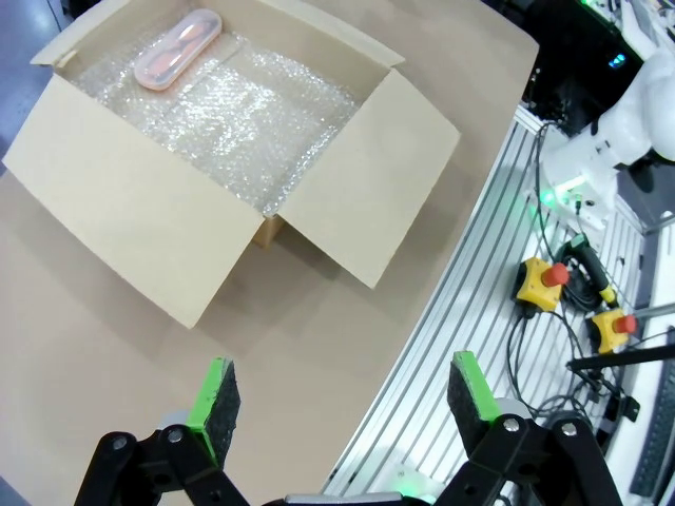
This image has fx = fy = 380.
distance camera to the surface at (228, 208):
34.6 cm.
far object the surface at (381, 399) vs the surface at (90, 355):
The surface at (381, 399).
Euclidean distance the surface at (618, 111) to the surface at (504, 289):
41.9 cm.
range to the surface at (618, 111):
54.4 cm.
